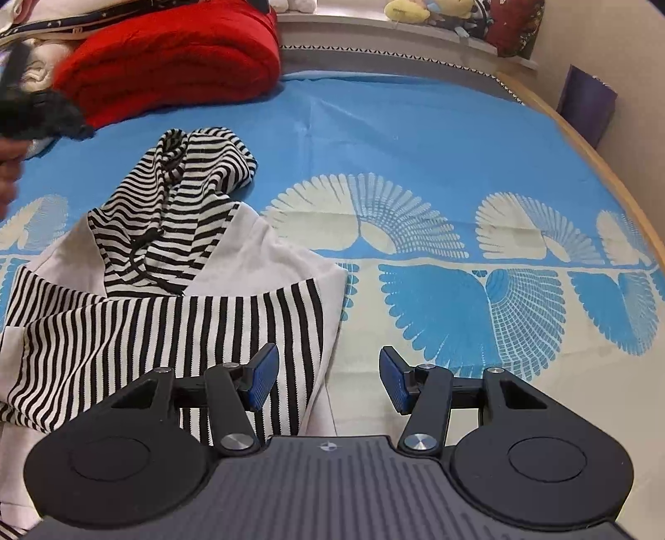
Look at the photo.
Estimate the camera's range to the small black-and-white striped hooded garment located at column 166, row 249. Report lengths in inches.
about 13.1 inches
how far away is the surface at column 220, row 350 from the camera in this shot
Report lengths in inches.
about 10.2 inches
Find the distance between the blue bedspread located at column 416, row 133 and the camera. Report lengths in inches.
about 21.7 inches
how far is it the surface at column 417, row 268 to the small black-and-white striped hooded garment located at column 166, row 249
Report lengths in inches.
about 11.5 inches
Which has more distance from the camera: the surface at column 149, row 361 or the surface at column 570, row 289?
the surface at column 570, row 289
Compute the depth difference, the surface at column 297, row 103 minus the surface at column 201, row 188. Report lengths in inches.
about 9.6 inches
